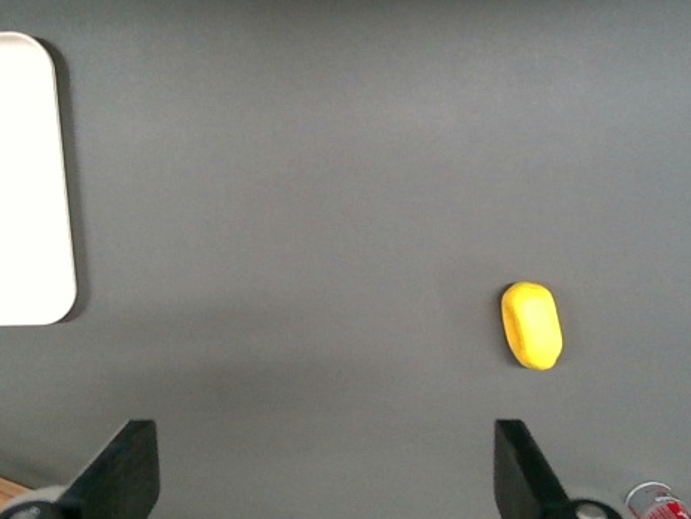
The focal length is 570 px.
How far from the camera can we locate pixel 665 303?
54.8 centimetres

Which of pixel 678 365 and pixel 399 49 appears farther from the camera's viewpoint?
pixel 678 365

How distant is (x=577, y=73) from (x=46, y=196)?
50.2cm

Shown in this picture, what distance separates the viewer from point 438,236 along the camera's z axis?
53.7 cm

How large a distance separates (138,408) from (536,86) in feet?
1.600

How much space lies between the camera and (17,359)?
0.560 meters

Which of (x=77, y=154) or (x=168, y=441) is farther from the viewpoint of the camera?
(x=168, y=441)

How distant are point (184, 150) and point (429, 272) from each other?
10.01 inches

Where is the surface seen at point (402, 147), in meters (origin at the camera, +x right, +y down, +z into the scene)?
(0.053, -0.103, 0.523)

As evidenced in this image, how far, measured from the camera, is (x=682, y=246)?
539mm

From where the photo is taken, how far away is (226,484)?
1.910 ft

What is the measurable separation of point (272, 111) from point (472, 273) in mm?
240

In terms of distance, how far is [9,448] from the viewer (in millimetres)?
576

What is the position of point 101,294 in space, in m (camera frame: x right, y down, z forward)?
(-0.232, 0.033, 0.548)

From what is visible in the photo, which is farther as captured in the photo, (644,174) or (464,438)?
(464,438)

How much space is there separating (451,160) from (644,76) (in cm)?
19.3

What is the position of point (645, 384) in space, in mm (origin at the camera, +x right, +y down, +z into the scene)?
(297, 124, 563)

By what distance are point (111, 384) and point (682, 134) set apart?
0.594 meters

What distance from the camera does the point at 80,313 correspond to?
551mm

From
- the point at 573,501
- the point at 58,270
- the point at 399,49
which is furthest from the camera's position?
the point at 58,270

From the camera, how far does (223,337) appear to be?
1.821ft

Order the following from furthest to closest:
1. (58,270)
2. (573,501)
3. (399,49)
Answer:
(58,270), (399,49), (573,501)

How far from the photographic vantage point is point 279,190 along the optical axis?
53.0 centimetres
